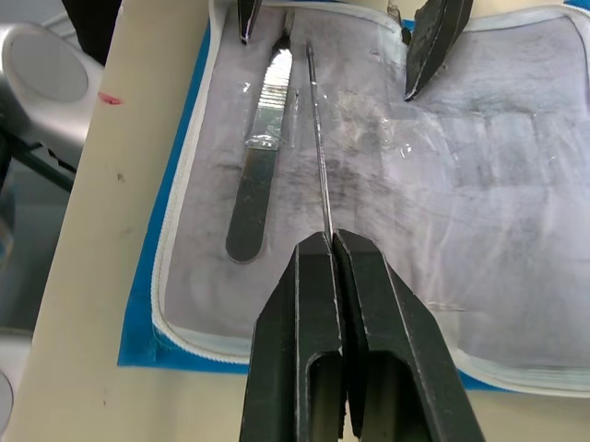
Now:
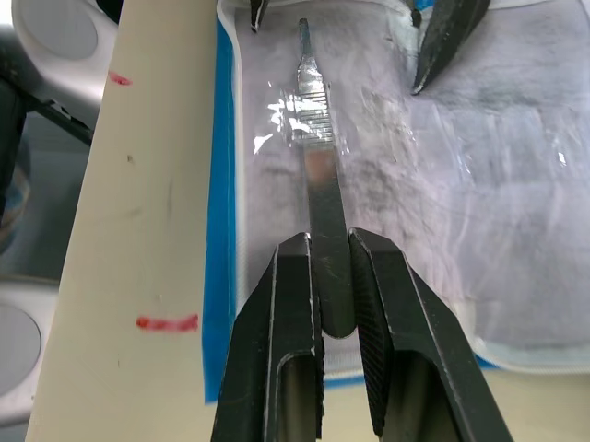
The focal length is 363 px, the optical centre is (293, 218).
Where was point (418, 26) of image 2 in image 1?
[407, 43]
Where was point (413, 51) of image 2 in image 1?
[402, 64]
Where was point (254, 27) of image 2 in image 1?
[245, 38]
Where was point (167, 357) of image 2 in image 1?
[150, 378]
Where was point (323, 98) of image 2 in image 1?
moved
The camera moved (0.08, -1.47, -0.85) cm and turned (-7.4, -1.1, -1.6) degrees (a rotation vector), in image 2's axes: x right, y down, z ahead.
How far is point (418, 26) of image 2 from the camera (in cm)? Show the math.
Match in image 1: (407, 43)
Lens distortion: small
With the camera's turn undone = (407, 43) rotated by (7.4, 1.1, 1.6) degrees = (430, -17)
Parallax in y = -17 - 26 = -43 px
Pixels from centre = -17 - 218 = -235 px
Depth = (focal length * move down - pixels from centre * move ahead) / parallax = (363 * (-1.47) - (-235) * (-0.85)) / (-43) = (-533.61 - 199.75) / (-43) = -733.36 / (-43) = 17.1 cm
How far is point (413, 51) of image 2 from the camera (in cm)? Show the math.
Match in image 1: (402, 64)
Lens distortion: small
With the camera's turn undone = (402, 64) rotated by (7.4, 1.1, 1.6) degrees = (423, 7)
Parallax in y = 7 - 51 = -44 px
Pixels from centre = 7 - 218 = -211 px
Depth = (focal length * move down - pixels from centre * move ahead) / parallax = (363 * (-1.47) - (-211) * (-0.85)) / (-44) = (-533.61 - 179.35) / (-44) = -712.96 / (-44) = 16.2 cm
